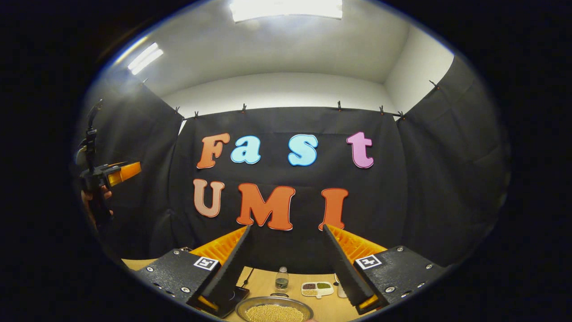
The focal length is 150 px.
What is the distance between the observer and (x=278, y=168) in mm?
880

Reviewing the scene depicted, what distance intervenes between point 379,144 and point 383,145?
0.027 metres

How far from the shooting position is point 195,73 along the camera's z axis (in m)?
1.781

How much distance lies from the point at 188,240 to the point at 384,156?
5.124 ft

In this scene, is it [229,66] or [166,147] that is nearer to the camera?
[166,147]

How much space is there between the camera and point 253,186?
33.12 inches

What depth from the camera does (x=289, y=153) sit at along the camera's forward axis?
919 mm

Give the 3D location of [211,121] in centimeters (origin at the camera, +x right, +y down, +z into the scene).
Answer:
(-67.7, -41.6, 114.7)

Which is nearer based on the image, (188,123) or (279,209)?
(279,209)

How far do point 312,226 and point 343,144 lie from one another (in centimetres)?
62.4

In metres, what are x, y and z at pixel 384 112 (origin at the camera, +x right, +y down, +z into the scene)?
(0.903, -0.510, 1.022)

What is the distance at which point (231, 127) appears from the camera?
1084 mm

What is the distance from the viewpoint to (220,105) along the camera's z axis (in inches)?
75.87

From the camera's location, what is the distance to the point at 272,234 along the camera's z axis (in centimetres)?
74.2

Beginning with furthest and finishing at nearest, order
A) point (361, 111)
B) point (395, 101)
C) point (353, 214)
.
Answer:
point (395, 101), point (361, 111), point (353, 214)

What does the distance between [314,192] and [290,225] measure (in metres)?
0.257

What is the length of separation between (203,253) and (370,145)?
1051mm

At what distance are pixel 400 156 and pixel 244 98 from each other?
2137 mm

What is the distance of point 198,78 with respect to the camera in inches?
75.40

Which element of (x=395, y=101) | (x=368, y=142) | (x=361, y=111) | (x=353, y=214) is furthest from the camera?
(x=395, y=101)

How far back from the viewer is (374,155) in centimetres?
84.5

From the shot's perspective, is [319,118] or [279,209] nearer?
[279,209]

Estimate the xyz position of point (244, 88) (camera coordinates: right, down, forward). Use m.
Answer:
(-0.692, -1.367, 2.034)
